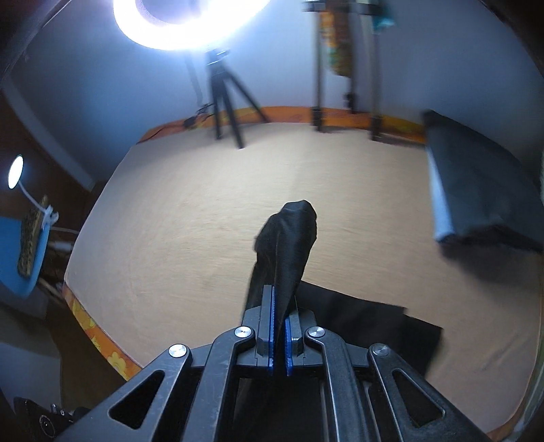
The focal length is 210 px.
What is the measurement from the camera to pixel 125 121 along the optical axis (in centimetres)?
54.3

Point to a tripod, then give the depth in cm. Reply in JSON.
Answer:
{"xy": [224, 97], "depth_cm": 33.8}

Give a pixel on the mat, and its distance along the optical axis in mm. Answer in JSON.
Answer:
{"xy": [187, 221], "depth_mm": 338}

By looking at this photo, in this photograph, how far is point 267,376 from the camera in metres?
0.065

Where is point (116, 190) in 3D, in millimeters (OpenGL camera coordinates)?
(-441, 121, -463)

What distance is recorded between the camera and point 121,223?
1.273 ft

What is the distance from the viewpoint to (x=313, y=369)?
6.5 centimetres

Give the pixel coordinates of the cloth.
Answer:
(367, 322)

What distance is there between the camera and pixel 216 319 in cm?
25.3

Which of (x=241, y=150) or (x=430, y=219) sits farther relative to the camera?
(x=241, y=150)

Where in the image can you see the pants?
[289, 238]

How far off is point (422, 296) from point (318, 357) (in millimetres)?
227

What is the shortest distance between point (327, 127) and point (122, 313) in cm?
53.0

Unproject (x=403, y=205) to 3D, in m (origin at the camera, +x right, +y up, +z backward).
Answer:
(0.198, 0.042, -0.271)

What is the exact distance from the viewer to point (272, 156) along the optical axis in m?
0.369

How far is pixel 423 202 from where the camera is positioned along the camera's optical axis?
26.6cm

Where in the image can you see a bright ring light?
(183,20)

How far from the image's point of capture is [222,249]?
0.980 ft

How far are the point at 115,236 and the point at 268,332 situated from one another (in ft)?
1.518

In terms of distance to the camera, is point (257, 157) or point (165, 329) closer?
point (165, 329)

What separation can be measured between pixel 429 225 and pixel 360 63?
1.024 ft
